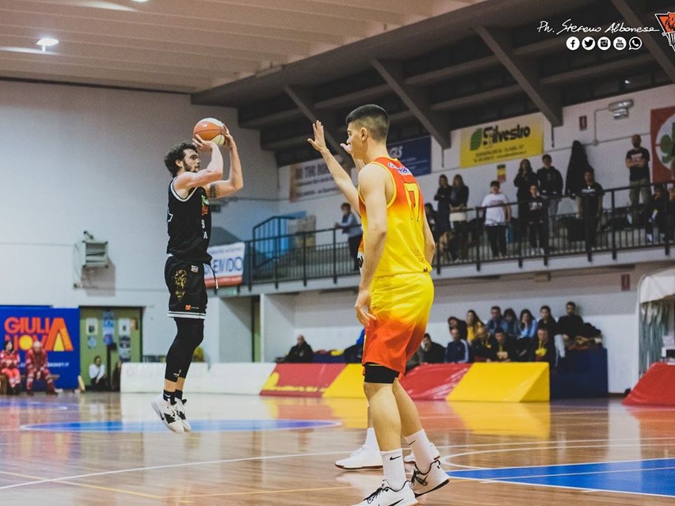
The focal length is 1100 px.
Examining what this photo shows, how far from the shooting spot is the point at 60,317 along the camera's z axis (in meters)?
29.7

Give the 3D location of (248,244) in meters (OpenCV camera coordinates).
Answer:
(-2.50, -0.24, 30.93)

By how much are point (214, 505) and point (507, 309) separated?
17.9 metres

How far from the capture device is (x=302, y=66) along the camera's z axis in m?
27.5

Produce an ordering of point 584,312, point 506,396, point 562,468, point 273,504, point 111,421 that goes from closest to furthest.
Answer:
point 273,504 < point 562,468 < point 111,421 < point 506,396 < point 584,312

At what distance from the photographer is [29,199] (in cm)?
3025

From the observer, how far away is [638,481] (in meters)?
6.14

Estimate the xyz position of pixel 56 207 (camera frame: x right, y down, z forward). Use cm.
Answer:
(-784, -128, 3058)

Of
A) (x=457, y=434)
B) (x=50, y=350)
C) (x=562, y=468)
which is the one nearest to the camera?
(x=562, y=468)

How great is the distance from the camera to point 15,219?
1183 inches

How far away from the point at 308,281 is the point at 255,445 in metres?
19.2

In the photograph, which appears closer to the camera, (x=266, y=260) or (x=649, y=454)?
(x=649, y=454)

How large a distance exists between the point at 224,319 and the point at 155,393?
3935 millimetres

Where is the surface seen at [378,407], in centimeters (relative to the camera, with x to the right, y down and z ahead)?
(20, 76, 538)

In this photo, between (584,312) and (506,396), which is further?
(584,312)

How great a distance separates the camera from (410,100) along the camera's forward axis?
2654 cm

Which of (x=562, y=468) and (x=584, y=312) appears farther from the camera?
(x=584, y=312)

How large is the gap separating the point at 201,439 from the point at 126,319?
2242 centimetres

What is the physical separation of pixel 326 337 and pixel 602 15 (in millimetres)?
12264

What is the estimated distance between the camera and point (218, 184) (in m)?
8.82

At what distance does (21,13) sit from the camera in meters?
23.2

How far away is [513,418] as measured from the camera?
1365 centimetres

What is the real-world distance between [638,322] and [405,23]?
27.8 ft
